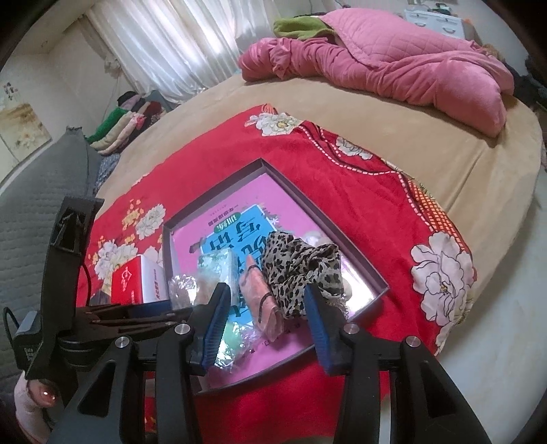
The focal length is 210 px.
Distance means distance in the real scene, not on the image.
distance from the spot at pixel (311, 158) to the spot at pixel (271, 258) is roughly 0.22m
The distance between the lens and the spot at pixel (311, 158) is 0.34m.
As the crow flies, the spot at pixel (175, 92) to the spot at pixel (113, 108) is 0.83m.
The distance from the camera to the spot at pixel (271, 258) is 0.21m.
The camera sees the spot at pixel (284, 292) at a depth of 0.18m.
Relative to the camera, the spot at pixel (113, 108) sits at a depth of 1.71m.
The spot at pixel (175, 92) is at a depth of 1.98m.
